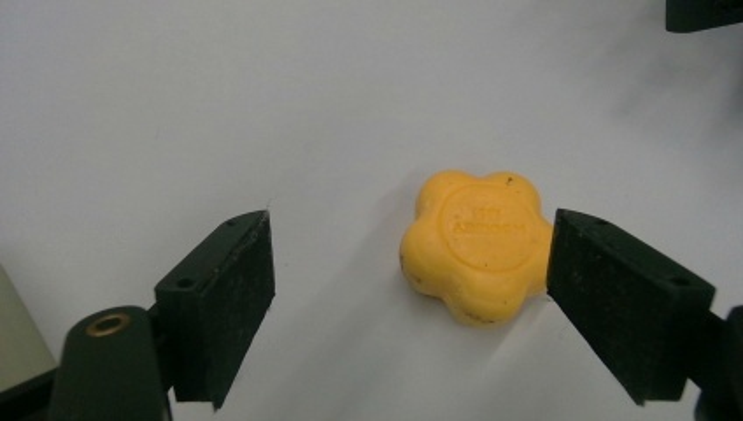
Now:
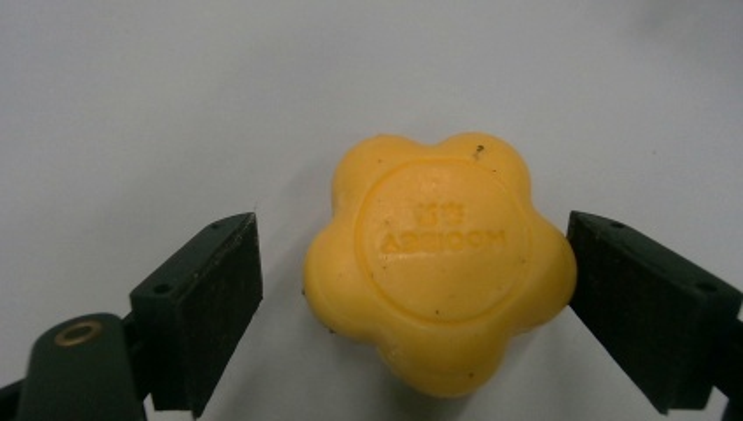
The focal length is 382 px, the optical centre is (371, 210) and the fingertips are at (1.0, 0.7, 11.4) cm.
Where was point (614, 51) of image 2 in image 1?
[601, 124]
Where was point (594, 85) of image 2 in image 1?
[587, 146]
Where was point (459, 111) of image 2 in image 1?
[494, 162]
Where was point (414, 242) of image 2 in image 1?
[472, 228]
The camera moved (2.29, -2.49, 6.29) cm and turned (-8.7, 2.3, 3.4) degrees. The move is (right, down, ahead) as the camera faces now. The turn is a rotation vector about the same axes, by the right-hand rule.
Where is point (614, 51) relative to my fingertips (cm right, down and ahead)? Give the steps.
Same point in image 1: (601, 124)
Lens distortion: small
Corrected for the turn = (601, 124) rotated by (8.7, -2.3, -3.4) degrees = (584, 50)
Disparity in x = 584 - 614 = -30 px
Pixels from centre = 584 - 371 = 213 px
Depth = (focal length * move right - pixels from centre * move ahead) / disparity = (382 * 2.29 - 213 * 6.29) / (-30) = (874.78 - 1339.77) / (-30) = -464.99 / (-30) = 15.5 cm
Right of the camera = (x - centre x) * depth / focal length = (614 - 371) * 15.5 / 382 = 9.9 cm
Down from the camera = (y - centre y) * depth / focal length = (51 - 210) * 15.5 / 382 = -6.5 cm
Offset = (right, down, depth) - fingertips = (9.9, -6.5, 15.5) - (1.0, 0.7, 11.4) = (8.9, -7.2, 4.1) cm
Between the fingers? no
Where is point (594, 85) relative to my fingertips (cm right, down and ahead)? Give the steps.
Same point in image 1: (587, 146)
Lens distortion: small
Corrected for the turn = (587, 146) rotated by (8.7, -2.3, -3.4) degrees = (569, 74)
Disparity in x = 569 - 594 = -25 px
Pixels from centre = 569 - 371 = 198 px
Depth = (focal length * move right - pixels from centre * move ahead) / disparity = (382 * 2.29 - 198 * 6.29) / (-25) = (874.78 - 1245.42) / (-25) = -370.64 / (-25) = 14.8 cm
Right of the camera ≈ 8.8 cm
Down from the camera ≈ -4.9 cm
Offset = (right, down, depth) - fingertips = (8.8, -4.9, 14.8) - (1.0, 0.7, 11.4) = (7.8, -5.6, 3.4) cm
Between the fingers? no
